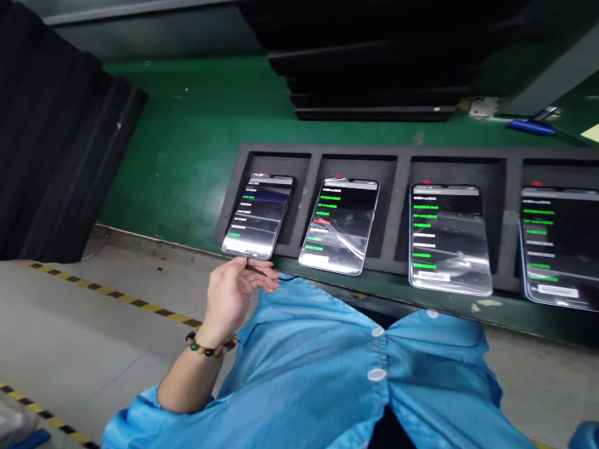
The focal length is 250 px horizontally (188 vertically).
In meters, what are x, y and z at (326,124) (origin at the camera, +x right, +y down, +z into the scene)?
(0.043, -0.216, 0.396)

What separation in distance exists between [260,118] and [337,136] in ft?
0.495

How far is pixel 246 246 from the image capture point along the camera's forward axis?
349 millimetres

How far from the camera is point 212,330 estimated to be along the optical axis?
11.73 inches

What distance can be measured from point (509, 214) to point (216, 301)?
1.202 ft

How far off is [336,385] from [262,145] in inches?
16.00

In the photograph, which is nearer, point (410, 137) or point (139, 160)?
point (410, 137)

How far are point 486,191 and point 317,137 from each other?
24.9 centimetres

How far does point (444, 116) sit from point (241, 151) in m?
0.300

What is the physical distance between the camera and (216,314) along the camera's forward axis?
299 mm

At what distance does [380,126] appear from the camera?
37.9cm

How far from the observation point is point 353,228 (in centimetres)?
32.8

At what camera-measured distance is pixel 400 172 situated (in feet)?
1.083

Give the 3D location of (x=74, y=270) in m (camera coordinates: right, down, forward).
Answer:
(-1.438, 0.390, 1.478)

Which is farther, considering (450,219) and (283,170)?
(283,170)

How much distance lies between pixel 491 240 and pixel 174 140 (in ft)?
1.756

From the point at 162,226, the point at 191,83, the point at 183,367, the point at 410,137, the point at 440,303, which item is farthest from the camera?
the point at 191,83

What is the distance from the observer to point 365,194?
34.1 cm

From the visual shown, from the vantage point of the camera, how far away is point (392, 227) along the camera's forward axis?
322 mm

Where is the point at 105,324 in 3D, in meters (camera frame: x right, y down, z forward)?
(-1.140, 0.779, 1.396)

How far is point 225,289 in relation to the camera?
30.2cm

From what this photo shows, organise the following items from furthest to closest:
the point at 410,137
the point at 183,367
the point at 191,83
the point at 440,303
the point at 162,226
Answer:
the point at 191,83 → the point at 162,226 → the point at 410,137 → the point at 440,303 → the point at 183,367

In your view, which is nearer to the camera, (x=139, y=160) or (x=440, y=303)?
(x=440, y=303)
